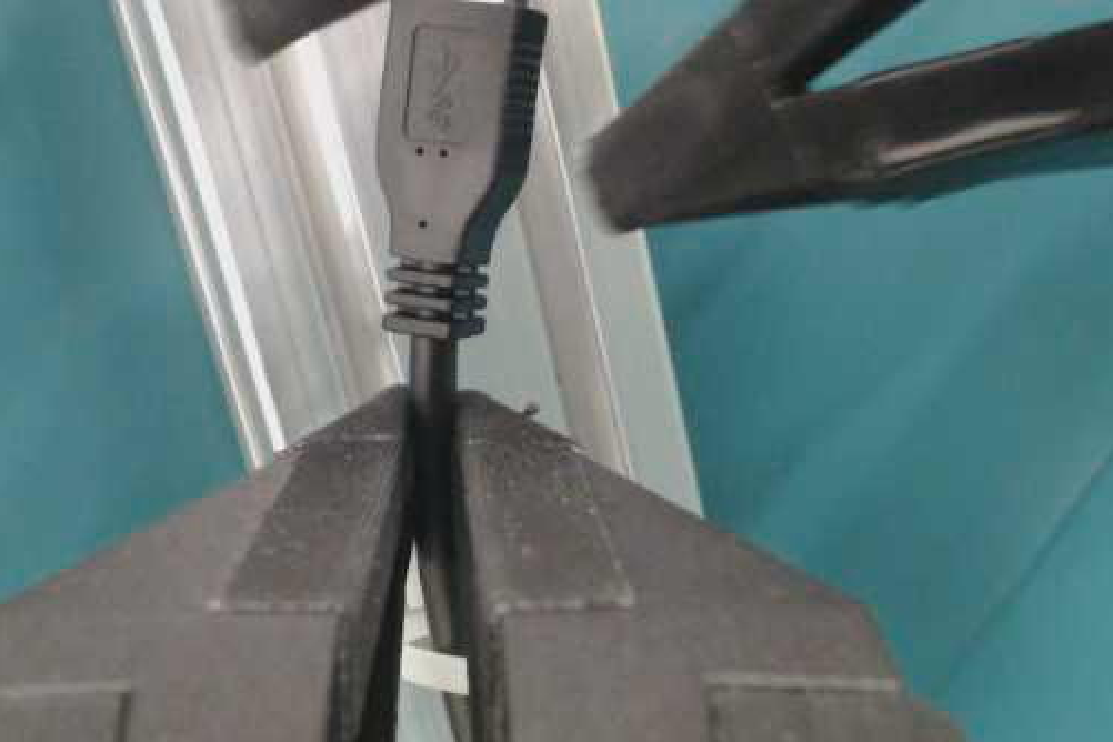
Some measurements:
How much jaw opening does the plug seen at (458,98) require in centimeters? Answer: 1.5 cm
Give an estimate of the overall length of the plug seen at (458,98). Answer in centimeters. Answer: 3.5 cm
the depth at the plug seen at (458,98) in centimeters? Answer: 14.8 cm
